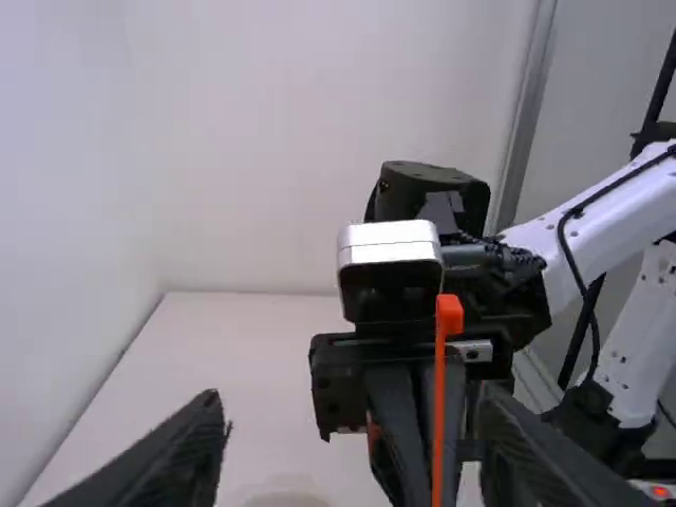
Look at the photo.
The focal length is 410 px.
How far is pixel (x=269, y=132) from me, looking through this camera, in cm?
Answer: 85.5 centimetres
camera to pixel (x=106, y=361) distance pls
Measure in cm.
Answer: 74.0 centimetres
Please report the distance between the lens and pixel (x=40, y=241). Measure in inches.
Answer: 22.4 inches
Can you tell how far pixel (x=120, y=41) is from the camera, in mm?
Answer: 775 millimetres
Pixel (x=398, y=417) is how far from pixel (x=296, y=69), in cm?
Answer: 77.8 centimetres
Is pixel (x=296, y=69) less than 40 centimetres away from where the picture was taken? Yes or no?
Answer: no
